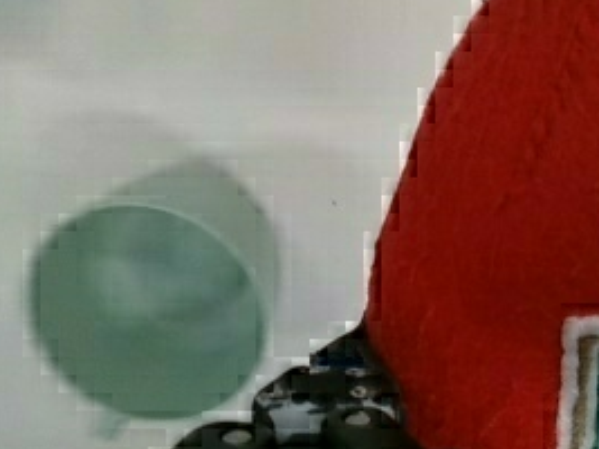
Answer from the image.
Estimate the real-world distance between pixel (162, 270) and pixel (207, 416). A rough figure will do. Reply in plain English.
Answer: approx 8 centimetres
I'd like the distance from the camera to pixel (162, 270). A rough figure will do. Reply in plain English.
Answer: It's about 37 centimetres away.
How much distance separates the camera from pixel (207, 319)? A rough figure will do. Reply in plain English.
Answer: Depth: 36 centimetres.
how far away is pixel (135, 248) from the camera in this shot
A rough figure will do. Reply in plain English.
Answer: The depth is 37 centimetres.
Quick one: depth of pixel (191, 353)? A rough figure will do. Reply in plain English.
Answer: I'd say 36 centimetres.
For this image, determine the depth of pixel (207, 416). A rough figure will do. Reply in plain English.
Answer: I'd estimate 36 centimetres.
